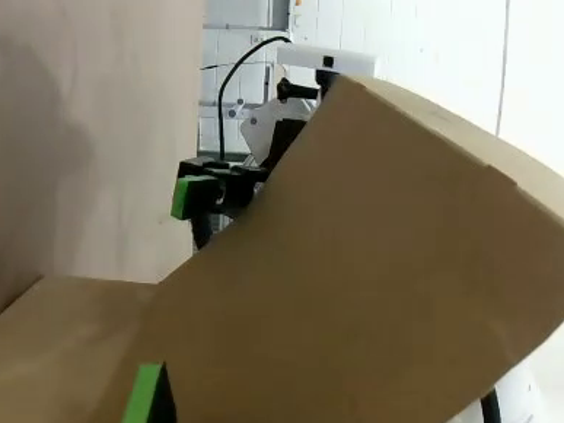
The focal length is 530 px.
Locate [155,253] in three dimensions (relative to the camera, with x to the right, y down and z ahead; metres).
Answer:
(-0.149, 0.049, 0.609)

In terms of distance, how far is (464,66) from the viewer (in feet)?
12.372

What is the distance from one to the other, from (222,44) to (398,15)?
1.344 metres

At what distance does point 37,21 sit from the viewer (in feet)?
0.930

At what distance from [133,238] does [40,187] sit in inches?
8.26

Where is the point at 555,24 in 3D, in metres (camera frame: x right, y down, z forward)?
(2.160, -1.480, 3.596)

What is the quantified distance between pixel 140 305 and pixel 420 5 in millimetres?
3926

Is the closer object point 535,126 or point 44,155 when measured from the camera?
point 44,155

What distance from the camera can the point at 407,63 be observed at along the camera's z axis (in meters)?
3.807

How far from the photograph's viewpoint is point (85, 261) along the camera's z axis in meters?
0.403

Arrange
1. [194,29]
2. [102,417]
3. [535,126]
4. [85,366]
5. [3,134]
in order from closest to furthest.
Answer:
[102,417] < [85,366] < [3,134] < [194,29] < [535,126]

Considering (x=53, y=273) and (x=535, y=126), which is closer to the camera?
(x=53, y=273)

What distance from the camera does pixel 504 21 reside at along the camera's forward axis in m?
3.645

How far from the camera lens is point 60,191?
347mm

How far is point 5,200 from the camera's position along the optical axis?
275 millimetres

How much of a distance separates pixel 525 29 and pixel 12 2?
416.4cm

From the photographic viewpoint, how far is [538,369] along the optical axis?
14.062 ft

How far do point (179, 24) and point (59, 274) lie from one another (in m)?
0.376

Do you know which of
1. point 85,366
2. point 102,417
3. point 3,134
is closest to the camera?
point 102,417

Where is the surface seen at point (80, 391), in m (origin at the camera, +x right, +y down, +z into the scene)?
(-0.084, 0.075, 0.202)

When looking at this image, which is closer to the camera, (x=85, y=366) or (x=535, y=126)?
(x=85, y=366)

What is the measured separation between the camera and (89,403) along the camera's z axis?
0.640ft

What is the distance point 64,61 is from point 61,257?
0.139 m
